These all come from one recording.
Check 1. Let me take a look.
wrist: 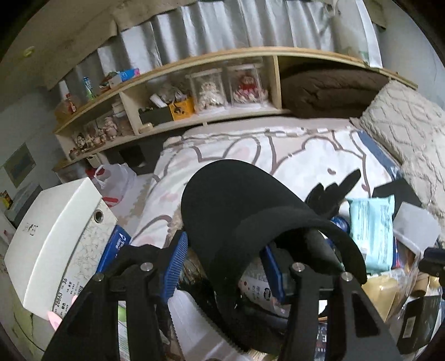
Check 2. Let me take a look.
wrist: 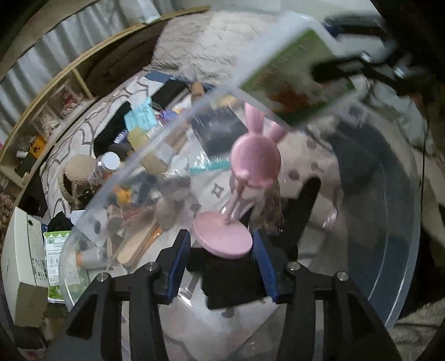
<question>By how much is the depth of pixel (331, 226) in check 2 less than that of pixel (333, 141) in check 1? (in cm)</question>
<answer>16.5 cm</answer>
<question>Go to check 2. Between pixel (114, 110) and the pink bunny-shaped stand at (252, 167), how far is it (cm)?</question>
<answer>68.1 cm</answer>
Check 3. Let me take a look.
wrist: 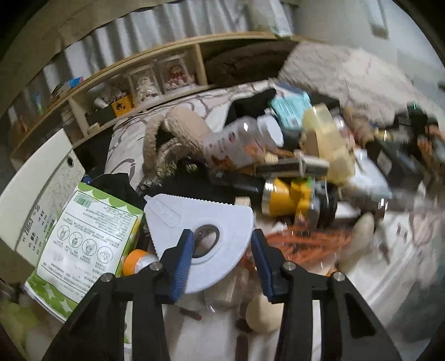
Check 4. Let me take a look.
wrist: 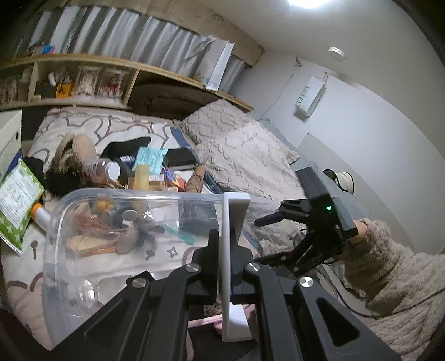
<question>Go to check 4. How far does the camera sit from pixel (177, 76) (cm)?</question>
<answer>87.5 cm</answer>
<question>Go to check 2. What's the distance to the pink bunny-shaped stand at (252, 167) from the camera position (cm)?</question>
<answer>20.2 cm</answer>
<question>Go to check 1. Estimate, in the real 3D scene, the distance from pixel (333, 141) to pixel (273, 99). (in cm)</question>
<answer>35.5 cm</answer>
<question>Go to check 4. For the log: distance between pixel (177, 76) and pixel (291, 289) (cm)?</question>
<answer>114.6 cm</answer>
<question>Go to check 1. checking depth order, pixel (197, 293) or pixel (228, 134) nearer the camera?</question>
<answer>pixel (197, 293)</answer>
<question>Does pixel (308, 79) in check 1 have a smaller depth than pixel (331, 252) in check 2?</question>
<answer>no</answer>
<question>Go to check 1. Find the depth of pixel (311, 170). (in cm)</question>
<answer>38.8 cm</answer>
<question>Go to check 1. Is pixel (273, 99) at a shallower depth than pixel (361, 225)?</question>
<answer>no</answer>
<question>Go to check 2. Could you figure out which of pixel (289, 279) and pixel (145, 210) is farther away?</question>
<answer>pixel (145, 210)</answer>
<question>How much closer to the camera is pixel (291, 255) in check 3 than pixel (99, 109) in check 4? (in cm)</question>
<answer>55.3 cm</answer>
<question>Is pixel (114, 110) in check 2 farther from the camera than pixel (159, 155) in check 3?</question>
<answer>yes</answer>
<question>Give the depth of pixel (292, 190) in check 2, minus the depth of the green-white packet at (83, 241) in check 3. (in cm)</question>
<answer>18.6 cm</answer>
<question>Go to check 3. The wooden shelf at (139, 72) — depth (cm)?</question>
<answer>64.9 cm</answer>
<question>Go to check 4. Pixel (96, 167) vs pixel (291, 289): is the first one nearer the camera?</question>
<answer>no</answer>
